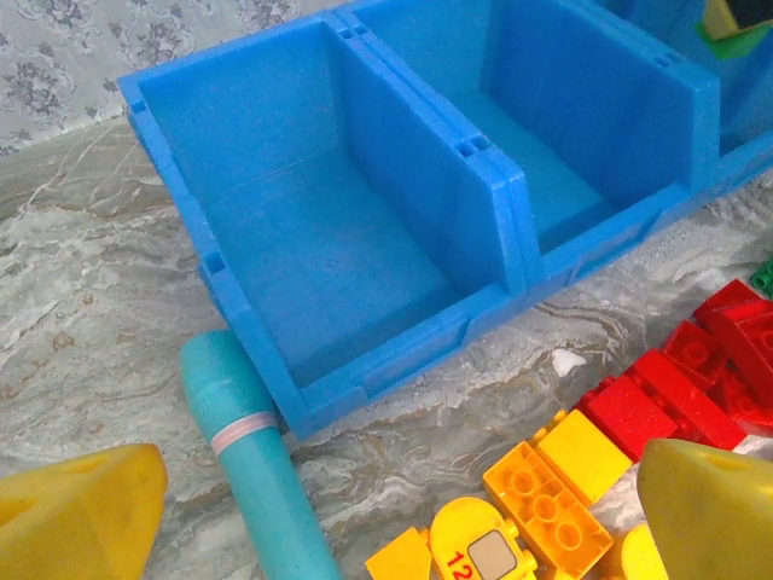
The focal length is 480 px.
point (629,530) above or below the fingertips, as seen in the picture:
Below.
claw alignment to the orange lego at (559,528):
3.3 inches right, 5.6 inches down.
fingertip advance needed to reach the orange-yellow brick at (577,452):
4.7 inches.
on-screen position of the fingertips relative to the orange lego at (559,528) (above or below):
Above.
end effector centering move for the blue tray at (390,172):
0.2 inches left, 0.0 inches up.
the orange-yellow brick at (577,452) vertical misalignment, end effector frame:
4.4 inches down.
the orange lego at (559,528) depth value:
9.5 inches.
